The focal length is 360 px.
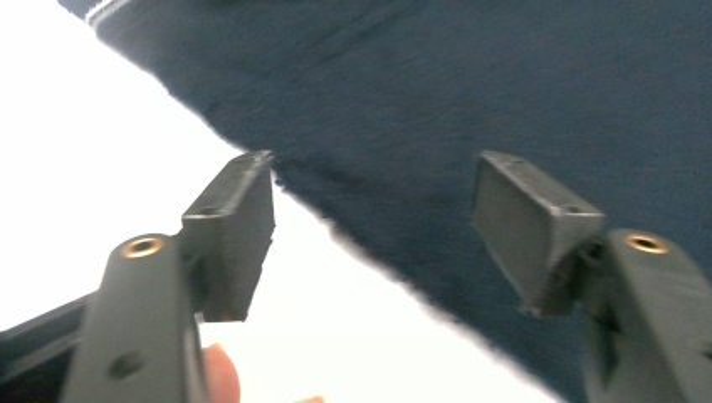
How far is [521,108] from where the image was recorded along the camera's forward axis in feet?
0.589

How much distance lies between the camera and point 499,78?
7.24 inches

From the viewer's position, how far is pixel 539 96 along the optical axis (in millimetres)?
180

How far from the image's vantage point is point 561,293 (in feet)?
0.255

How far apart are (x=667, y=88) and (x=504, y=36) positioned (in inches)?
3.22

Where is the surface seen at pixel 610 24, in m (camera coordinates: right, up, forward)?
(0.134, 0.093, 0.189)

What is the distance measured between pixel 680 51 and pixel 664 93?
0.026 meters

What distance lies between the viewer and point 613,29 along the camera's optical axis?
188mm

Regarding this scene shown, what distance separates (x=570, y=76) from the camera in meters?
0.183

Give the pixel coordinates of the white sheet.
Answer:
(101,151)

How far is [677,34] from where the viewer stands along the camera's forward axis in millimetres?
183

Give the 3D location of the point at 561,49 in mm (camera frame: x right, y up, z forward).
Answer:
(108, 79, 187)

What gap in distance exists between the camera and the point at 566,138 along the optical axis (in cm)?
17.4

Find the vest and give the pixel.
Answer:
(435, 101)
